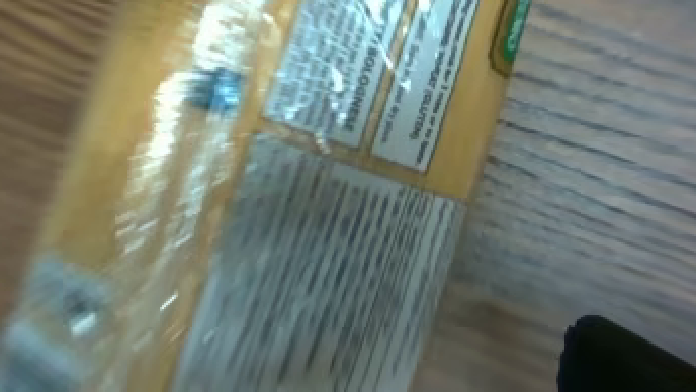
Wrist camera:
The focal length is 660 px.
Q: From the fingertips, how far forward (along the gripper axis) is the pasta package at (213,334)?
Options: 3.8cm | 1.9cm
A: 1.9cm
Q: Sideways distance, fingertips to the pasta package at (213,334)?
A: Left 0.7cm
